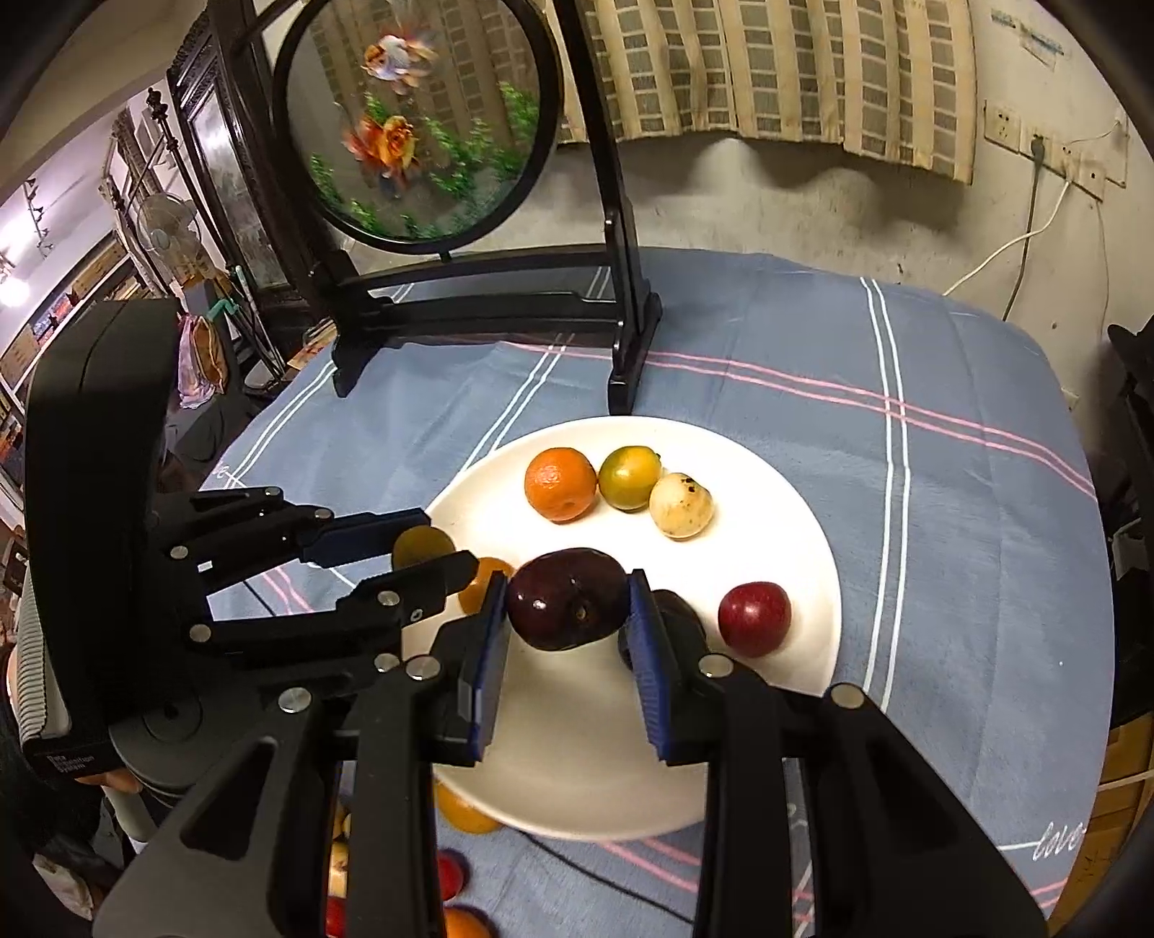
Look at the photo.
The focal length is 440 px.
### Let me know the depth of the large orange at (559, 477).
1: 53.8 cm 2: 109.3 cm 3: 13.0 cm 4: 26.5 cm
4

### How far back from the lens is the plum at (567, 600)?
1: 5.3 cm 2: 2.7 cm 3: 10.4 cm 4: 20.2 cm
3

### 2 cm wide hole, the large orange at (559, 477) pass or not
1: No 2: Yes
1

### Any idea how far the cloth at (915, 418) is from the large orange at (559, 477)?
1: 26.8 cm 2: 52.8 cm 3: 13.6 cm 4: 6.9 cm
1

